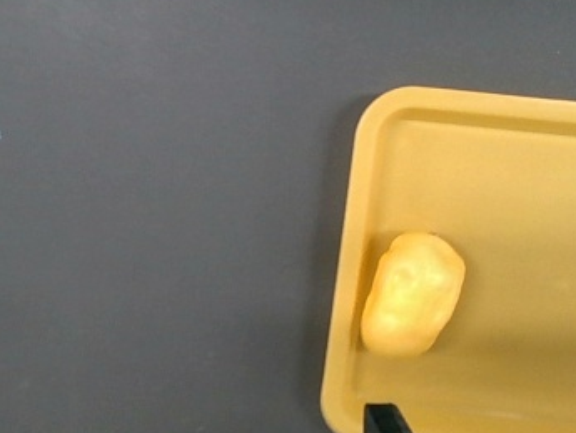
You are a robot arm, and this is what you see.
Let me check the distance from point (441, 87) to point (161, 121).
1: 104 millimeters 2: 201 millimeters 3: 391 millimeters
2
Are the camera and point (186, 0) more than 240 millimeters apart?
1: Yes 2: No
1
Tell me the distance between the camera and point (551, 144).
1: 476 millimeters 2: 897 millimeters
1
Any idea how far point (448, 0) is from point (67, 412)?
1: 426 millimeters 2: 813 millimeters 3: 1550 millimeters
1
Find the distance between point (448, 0) and the camera.
1: 455 millimeters 2: 289 millimeters 3: 1126 millimeters 4: 716 millimeters
1
Depth reading at point (161, 121)?
1: 272 millimeters 2: 468 millimeters
2
Point (197, 147) is less than 200 millimeters from camera, true?
1: No 2: Yes
1
Report the depth value at point (441, 87).
1: 467 millimeters 2: 289 millimeters
1
